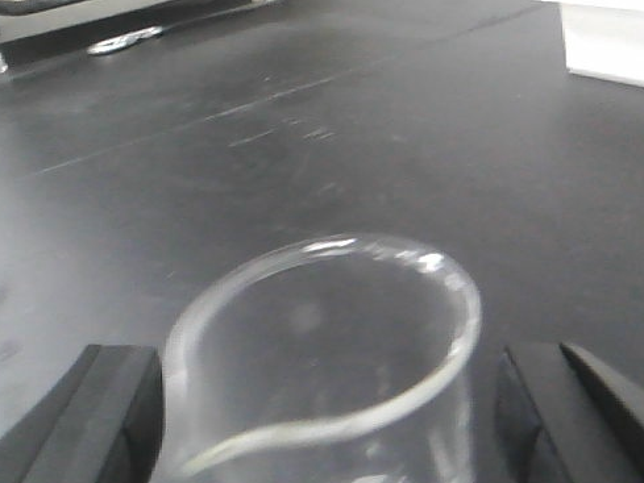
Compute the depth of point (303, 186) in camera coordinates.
approximately 13.9 inches
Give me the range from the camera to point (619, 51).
approximately 15.1 inches
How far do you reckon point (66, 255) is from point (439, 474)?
approximately 8.7 inches
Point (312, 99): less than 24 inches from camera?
yes
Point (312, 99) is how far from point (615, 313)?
approximately 12.2 inches
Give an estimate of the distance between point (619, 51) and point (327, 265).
approximately 10.4 inches
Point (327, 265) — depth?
approximately 9.0 inches
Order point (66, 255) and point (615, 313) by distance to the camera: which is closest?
point (615, 313)
